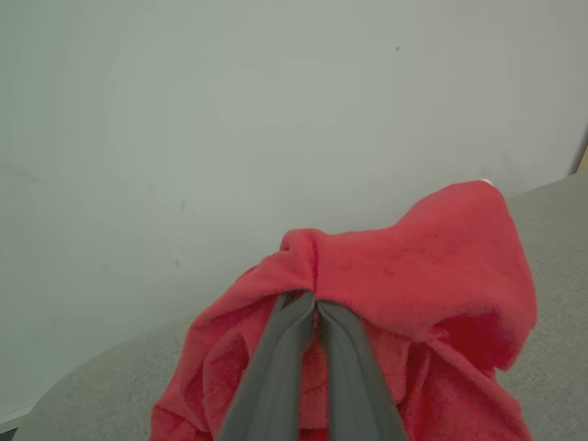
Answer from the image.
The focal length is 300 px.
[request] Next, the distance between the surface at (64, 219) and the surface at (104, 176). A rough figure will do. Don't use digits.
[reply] Seven centimetres
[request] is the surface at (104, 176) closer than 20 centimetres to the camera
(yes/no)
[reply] No
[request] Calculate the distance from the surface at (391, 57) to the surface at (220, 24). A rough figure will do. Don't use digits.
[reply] Twenty-four centimetres
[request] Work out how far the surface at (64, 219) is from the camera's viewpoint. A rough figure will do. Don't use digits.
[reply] Thirty-eight centimetres
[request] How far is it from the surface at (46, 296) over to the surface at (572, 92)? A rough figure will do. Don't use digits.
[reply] One hundred four centimetres
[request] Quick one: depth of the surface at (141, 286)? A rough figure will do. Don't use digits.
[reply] Forty-five centimetres
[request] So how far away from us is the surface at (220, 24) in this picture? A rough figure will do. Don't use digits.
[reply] Thirty-six centimetres
